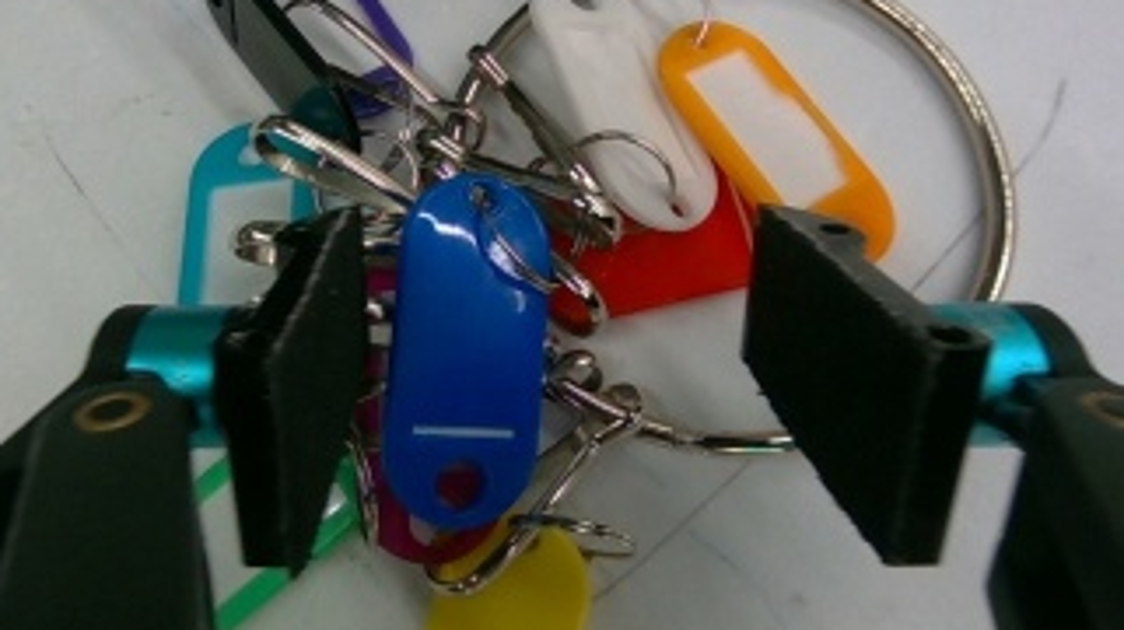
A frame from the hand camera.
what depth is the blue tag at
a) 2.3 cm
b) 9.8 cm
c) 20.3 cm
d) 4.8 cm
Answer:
b)
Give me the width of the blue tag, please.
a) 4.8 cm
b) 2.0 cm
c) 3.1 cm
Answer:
b)
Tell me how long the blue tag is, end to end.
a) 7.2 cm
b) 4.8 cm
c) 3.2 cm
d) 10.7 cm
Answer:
b)
